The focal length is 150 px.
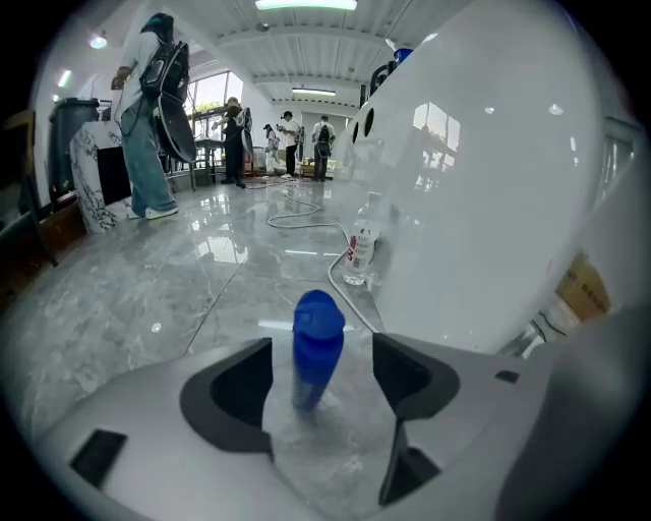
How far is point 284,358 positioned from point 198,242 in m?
0.544

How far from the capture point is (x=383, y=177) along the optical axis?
0.341m

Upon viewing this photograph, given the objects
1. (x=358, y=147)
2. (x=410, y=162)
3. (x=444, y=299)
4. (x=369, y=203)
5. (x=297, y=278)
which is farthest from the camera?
(x=358, y=147)

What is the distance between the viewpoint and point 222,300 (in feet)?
0.970

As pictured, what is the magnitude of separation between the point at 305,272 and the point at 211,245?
0.370m

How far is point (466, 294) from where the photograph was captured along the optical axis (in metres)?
0.128

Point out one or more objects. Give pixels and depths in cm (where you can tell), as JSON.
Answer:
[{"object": "red label", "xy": [358, 249], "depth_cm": 34.9}, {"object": "blue bottle", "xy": [317, 347]}, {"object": "white bathtub", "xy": [478, 205]}]

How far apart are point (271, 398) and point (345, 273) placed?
325 millimetres

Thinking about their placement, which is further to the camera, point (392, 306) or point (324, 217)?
point (324, 217)

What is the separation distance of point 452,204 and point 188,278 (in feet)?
1.839

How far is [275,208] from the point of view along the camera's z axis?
3.197 feet

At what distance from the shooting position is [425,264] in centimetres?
19.9

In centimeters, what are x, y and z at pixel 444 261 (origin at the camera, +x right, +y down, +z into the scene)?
(15.1, 0.0, 16.6)

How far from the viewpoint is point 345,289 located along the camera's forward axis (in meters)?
0.390

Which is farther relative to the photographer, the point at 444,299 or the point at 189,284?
the point at 189,284

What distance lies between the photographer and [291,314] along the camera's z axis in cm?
29.7

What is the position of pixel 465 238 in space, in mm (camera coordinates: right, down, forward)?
(156, -25, 134)

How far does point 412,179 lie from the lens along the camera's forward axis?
231mm
